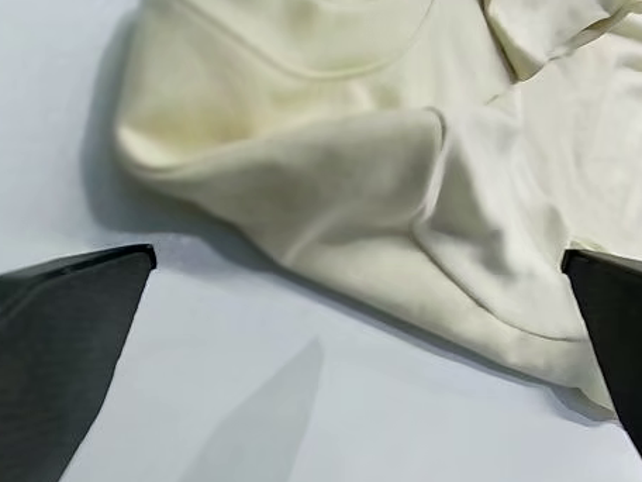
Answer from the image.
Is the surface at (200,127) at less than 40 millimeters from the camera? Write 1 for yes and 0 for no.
0

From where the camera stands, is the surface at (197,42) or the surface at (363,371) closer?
The surface at (197,42) is nearer.

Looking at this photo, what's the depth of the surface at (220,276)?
Its depth is about 106 millimeters.

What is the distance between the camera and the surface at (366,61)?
Approximately 117 millimeters.

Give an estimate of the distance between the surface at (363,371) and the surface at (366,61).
About 92 millimeters apart.

